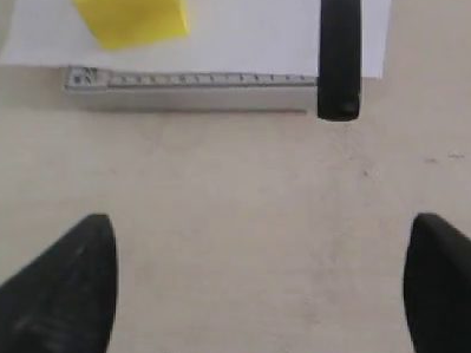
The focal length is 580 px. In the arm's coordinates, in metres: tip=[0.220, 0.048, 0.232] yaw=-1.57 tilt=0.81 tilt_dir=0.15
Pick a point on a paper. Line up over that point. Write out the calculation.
Paper: pixel (252, 2)
Where the gripper would land: (318, 335)
Error right in the picture ≈ -0.038 m
Error up in the picture ≈ 0.212 m
Picture right, in the arm's axes = (cos(yaw), sin(yaw)) = (cos(-1.57), sin(-1.57)) = (0.001, -1.000)
Picture up, in the arm's axes = (-sin(yaw), cos(yaw)) = (1.000, 0.001)
Move = error right * picture right + error up * picture up = -0.038 * (0.001, -1.000) + 0.212 * (1.000, 0.001) = (0.212, 0.038) m
Target = tip + move = (0.220, 0.048) + (0.212, 0.038) = (0.432, 0.086) m
Distance to move = sqrt(0.212^2 + 0.038^2) = 0.215 m
Lined up before moving (within 0.02 m)? 0.215 >= 0.02, so no
